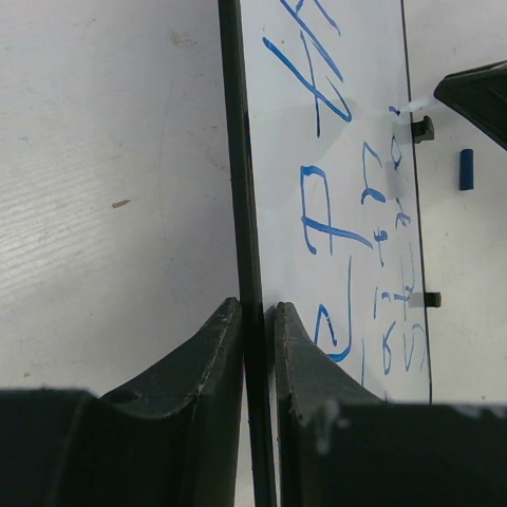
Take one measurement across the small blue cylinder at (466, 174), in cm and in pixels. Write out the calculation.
Actual size ~ 4.1 cm
Endpoints: (466, 149), (466, 190)
Size in pixels = 190 - 149 = 41 px
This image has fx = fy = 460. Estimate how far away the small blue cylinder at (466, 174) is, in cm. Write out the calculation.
Distance = focal length * actual size / size in pixels = 460 * 4.1 / 41 = 46.0 cm
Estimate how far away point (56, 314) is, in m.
0.292
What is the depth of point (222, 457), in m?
0.094
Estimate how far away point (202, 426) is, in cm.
7.1
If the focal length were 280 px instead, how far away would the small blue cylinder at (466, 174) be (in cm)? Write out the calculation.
Distance = focal length * actual size / size in pixels = 280 * 4.1 / 41 = 28.0 cm
